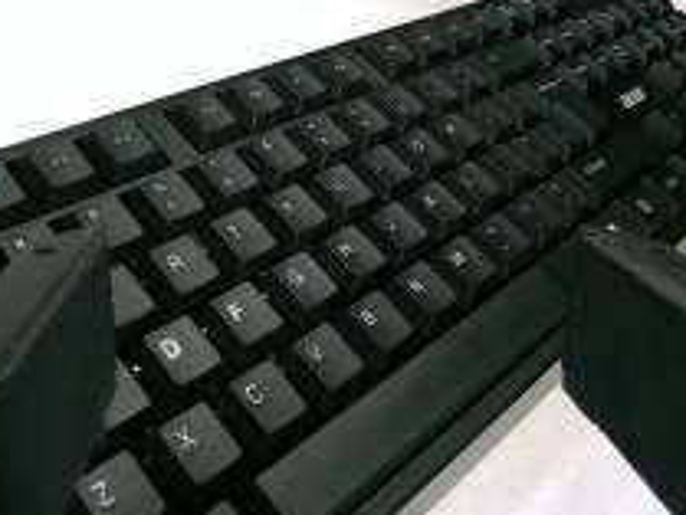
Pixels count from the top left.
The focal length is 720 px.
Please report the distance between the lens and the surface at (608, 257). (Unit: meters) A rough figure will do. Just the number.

0.09

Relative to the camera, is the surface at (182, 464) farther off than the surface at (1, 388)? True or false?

true

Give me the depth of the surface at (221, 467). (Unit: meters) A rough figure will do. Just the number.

0.14

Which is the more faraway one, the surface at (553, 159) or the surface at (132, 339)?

surface at (553, 159)

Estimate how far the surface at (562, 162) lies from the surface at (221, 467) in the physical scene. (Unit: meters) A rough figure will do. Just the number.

0.17

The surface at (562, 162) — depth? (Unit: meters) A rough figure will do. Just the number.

0.26

